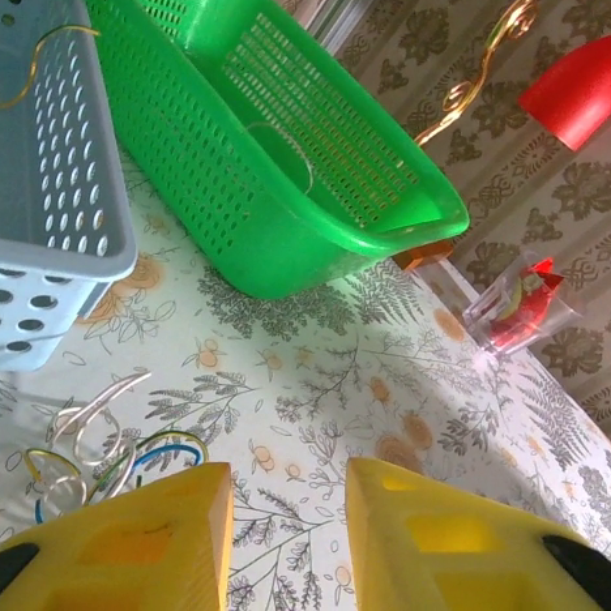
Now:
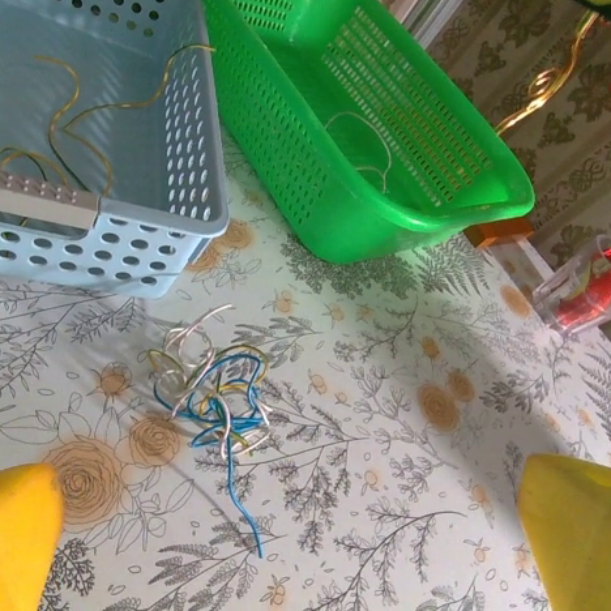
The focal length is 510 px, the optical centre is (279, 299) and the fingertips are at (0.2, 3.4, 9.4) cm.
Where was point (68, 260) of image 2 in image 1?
out of view
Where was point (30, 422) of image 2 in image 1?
out of view
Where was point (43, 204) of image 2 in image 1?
out of view
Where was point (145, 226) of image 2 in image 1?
[5, 269]
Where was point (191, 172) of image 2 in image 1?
[75, 191]
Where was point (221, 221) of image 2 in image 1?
[125, 256]
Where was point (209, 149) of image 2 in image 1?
[100, 158]
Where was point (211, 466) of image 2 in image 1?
out of view
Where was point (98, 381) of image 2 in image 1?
out of view
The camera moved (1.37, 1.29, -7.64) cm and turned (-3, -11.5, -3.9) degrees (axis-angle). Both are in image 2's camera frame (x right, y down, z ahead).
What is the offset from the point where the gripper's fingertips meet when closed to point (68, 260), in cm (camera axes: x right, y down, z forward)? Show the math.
In image 1: out of view, so can't triangulate
Estimated depth: about 26.6 cm
Right of the camera = (x - centre x) * depth / focal length = (68 - 279) * 26.6 / 510 = -11.0 cm
Down from the camera = (y - centre y) * depth / focal length = (260 - 299) * 26.6 / 510 = -2.0 cm
Offset = (right, down, depth) - fingertips = (-11.0, -2.0, 26.6) - (0.2, 3.4, 9.4) = (-11.2, -5.4, 17.2) cm
Would the fingertips close on that exact spot? no
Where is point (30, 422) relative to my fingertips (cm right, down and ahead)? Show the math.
In image 1: out of view, so can't triangulate
Estimated depth: about 23.9 cm
Right of the camera = (x - centre x) * depth / focal length = (30 - 279) * 23.9 / 510 = -11.7 cm
Down from the camera = (y - centre y) * depth / focal length = (422 - 299) * 23.9 / 510 = 5.8 cm
Offset = (right, down, depth) - fingertips = (-11.7, 5.8, 23.9) - (0.2, 3.4, 9.4) = (-11.9, 2.4, 14.5) cm
Would the fingertips close on that exact spot? no
